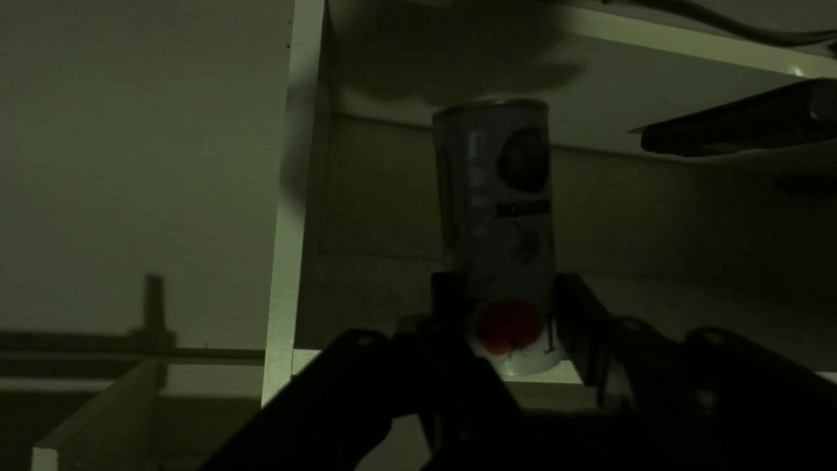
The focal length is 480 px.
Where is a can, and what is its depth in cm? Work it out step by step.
Pixel: (489, 133)
Edge pixels: (489, 101), (505, 373)
Size in the image = sqrt((505 - 489)^2 + (373 - 101)^2) = 272 px
True size ≈ 8.8 cm
Depth = focal length * true size / size in the image = 480 * 8.8 / 272 = 15.5 cm
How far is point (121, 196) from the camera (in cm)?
57.7
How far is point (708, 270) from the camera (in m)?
0.718
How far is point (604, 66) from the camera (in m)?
0.290
